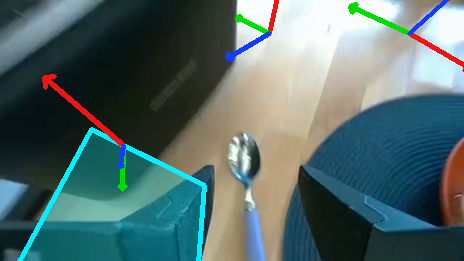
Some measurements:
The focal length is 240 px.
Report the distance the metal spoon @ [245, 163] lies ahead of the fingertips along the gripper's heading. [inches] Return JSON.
{"value_in": 5.2}
